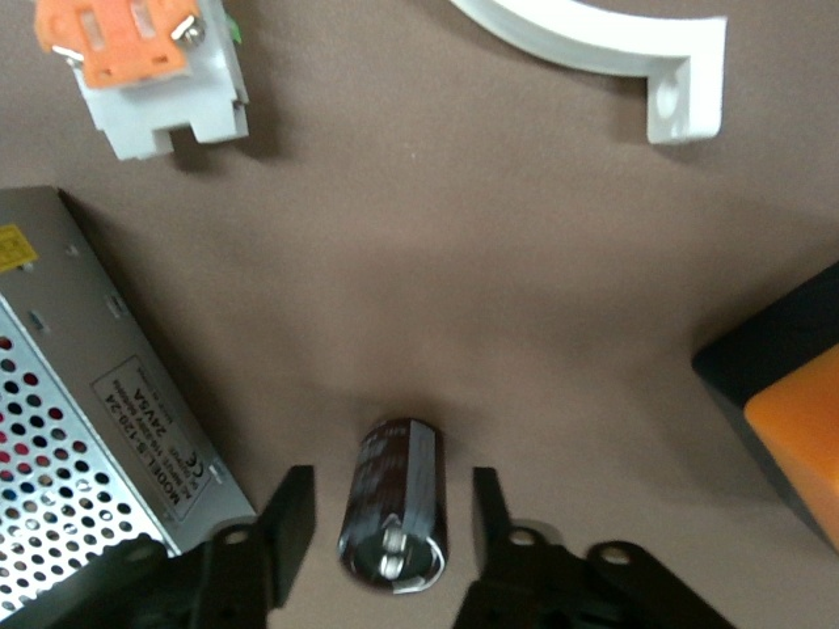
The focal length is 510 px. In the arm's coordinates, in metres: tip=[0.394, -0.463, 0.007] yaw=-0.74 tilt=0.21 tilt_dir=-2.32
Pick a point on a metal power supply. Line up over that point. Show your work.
Metal power supply: pixel (79, 419)
Going straight down, the gripper lands at: (391, 512)
Gap right in the image ≈ -0.076 m
Gap up in the image ≈ 0.047 m
Image right, in the arm's axes = (cos(yaw), sin(yaw)) = (cos(-0.74), sin(-0.74)) = (0.738, -0.674)
Image up, in the arm's axes = (-sin(yaw), cos(yaw)) = (0.674, 0.738)
Move = gap right × image right + gap up × image up = -0.076 × (0.738, -0.674) + 0.047 × (0.674, 0.738) = (-0.024, 0.086) m
Target = tip + move = (0.394, -0.463) + (-0.024, 0.086) = (0.370, -0.377) m
Length of the move = √((-0.024)² + 0.086²) = 0.089 m
Lined up before the move (within 0.02 m)? 0.089 ≥ 0.02, so no
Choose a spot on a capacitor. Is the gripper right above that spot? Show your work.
Capacitor: pixel (393, 505)
Going straight down, the gripper lands at: (391, 512)
Gap right in the image ≈ 0.003 m
Gap up in the image ≈ 0.023 m
Image right, in the arm's axes = (cos(yaw), sin(yaw)) = (cos(-0.74), sin(-0.74)) = (0.738, -0.674)
Image up, in the arm's axes = (-sin(yaw), cos(yaw)) = (0.674, 0.738)
Move = gap right × image right + gap up × image up = 0.003 × (0.738, -0.674) + 0.023 × (0.674, 0.738) = (0.018, 0.015) m
Target = tip + move = (0.394, -0.463) + (0.018, 0.015) = (0.412, -0.448) m
Length of the move = √(0.018² + 0.015²) = 0.023 m
Lined up (within 0.02 m)? 0.023 ≥ 0.02, so no
